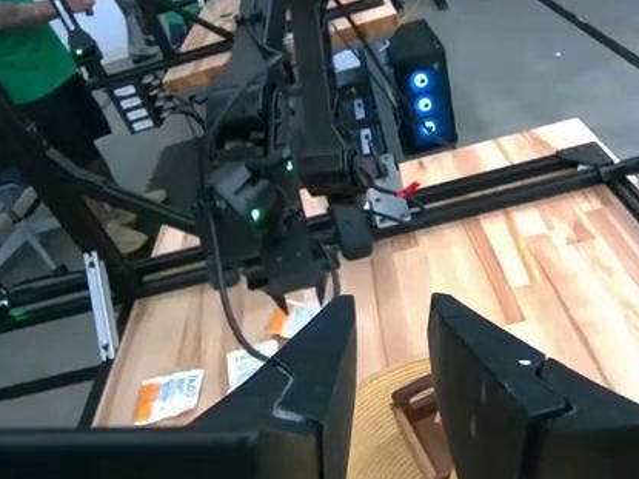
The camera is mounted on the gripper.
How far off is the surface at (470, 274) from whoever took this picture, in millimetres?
634 mm.
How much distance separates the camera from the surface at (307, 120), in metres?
0.605 m.
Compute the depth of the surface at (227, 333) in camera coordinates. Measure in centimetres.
68.6 cm.
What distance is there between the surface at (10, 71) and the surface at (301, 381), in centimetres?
203.4 cm.
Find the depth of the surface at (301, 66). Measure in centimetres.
58.5 cm.
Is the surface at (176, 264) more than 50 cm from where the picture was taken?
Yes.
